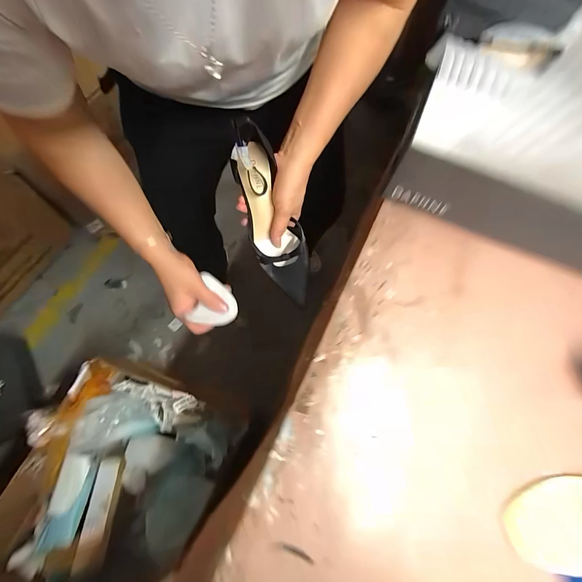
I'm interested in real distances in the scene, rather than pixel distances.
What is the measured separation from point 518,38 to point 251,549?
30.21 inches

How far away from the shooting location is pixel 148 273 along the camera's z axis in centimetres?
104.9

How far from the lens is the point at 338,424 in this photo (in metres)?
0.302

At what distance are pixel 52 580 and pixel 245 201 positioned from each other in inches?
30.96

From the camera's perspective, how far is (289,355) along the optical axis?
964 mm

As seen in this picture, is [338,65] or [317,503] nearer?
[317,503]

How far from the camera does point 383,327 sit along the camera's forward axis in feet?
1.097

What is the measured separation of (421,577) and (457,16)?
2.577ft

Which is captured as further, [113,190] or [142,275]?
[142,275]

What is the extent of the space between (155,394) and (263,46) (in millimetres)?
576

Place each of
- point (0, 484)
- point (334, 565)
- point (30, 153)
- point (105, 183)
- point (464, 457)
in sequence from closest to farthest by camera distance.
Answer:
1. point (334, 565)
2. point (464, 457)
3. point (105, 183)
4. point (0, 484)
5. point (30, 153)

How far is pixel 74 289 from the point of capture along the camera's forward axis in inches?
41.10

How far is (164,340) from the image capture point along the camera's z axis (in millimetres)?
984

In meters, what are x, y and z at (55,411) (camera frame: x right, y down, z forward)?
(-0.411, 0.210, 0.503)

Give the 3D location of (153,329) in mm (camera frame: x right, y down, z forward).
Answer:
(-463, 131, 974)

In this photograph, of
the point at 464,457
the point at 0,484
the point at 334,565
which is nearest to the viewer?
the point at 334,565

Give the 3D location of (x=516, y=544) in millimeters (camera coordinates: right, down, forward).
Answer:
(213, 241, 273)

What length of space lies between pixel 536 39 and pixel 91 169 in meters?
0.678

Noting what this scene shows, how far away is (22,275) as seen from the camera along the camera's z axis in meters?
0.943

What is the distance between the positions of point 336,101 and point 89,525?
0.805m

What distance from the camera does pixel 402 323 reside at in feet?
1.136

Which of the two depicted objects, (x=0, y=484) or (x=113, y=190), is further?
(x=0, y=484)

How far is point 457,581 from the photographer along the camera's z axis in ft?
0.870
